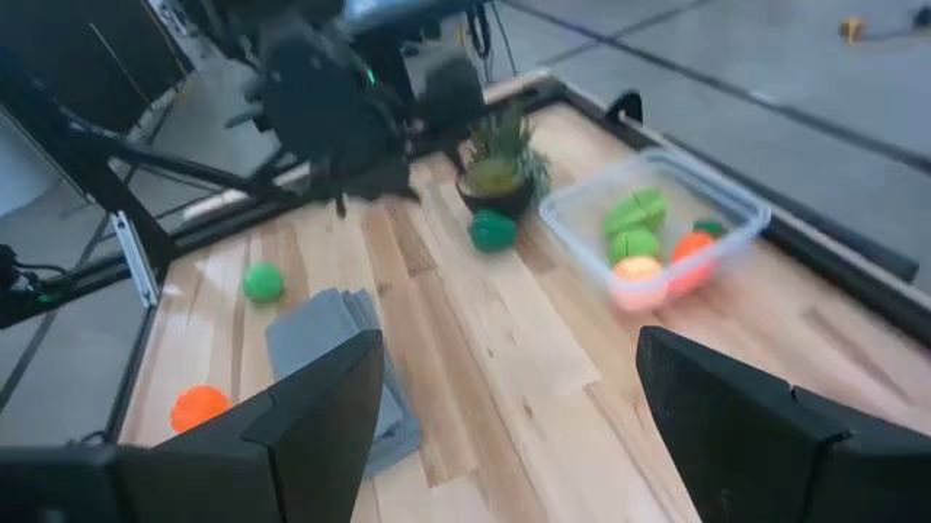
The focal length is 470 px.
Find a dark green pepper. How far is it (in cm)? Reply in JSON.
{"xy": [492, 230], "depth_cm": 56.5}
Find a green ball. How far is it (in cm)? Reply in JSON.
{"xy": [264, 282], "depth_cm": 61.2}
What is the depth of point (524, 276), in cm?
54.2
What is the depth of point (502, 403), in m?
0.429
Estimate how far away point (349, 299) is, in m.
0.567
